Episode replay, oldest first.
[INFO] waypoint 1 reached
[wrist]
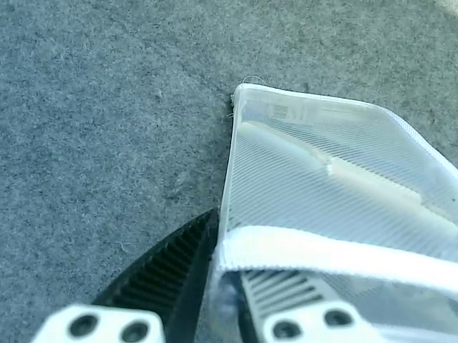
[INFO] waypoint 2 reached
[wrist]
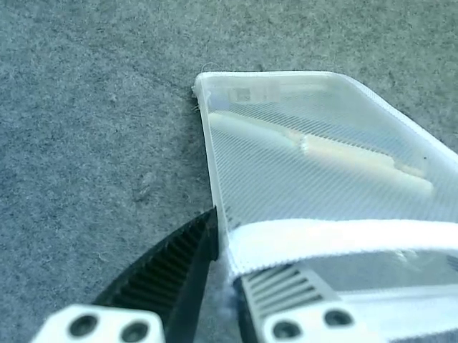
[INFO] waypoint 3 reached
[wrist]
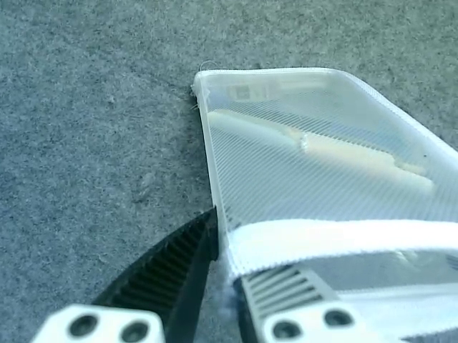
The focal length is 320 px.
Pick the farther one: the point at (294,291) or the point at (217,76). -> point at (217,76)
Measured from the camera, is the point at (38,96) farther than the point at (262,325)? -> Yes.
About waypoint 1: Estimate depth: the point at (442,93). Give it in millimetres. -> 285
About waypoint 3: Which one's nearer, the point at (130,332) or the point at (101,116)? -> point at (130,332)
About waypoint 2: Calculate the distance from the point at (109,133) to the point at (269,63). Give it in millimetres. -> 148
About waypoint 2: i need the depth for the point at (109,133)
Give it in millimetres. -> 271
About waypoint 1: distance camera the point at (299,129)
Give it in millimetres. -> 258
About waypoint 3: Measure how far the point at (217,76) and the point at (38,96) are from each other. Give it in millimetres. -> 152
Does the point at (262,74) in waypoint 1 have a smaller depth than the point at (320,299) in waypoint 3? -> No.
